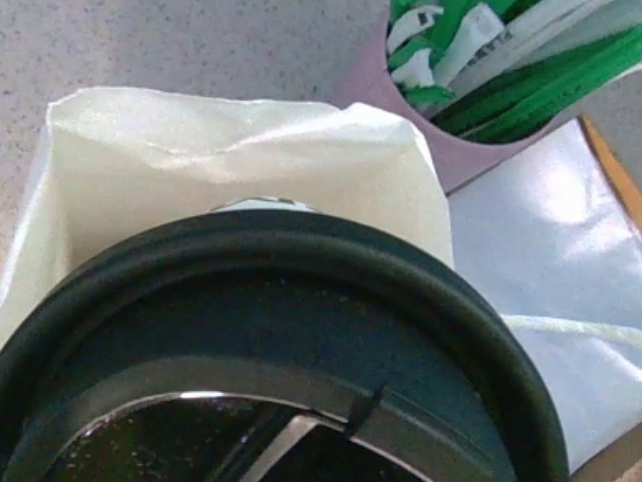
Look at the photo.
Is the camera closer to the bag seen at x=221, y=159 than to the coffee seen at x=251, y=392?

No.

